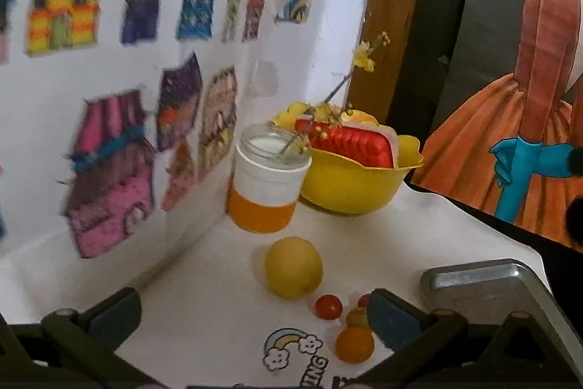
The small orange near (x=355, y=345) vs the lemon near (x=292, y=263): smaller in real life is the small orange.
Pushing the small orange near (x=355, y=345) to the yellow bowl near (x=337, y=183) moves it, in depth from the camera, farther
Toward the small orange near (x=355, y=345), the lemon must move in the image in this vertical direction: down.
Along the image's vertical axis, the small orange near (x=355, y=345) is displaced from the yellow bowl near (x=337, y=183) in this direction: down.
